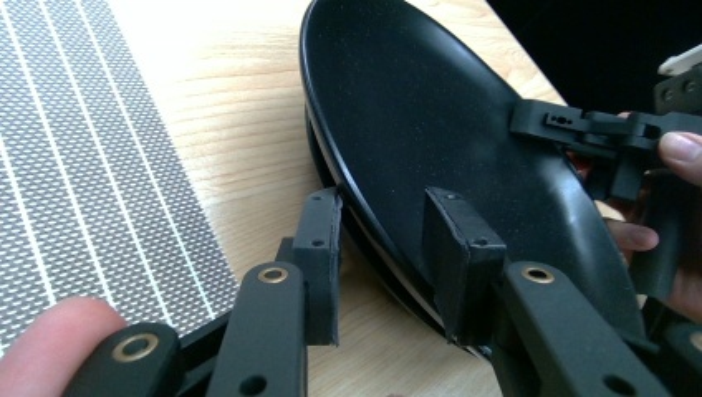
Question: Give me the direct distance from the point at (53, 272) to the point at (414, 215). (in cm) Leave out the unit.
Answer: 13.3

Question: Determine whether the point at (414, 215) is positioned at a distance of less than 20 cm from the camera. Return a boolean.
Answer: True

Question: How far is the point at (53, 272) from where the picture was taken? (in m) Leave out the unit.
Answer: 0.106

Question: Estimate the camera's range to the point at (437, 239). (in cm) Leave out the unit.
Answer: 9.3

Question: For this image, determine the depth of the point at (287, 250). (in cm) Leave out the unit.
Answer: 8.2

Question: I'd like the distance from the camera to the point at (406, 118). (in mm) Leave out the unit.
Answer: 200

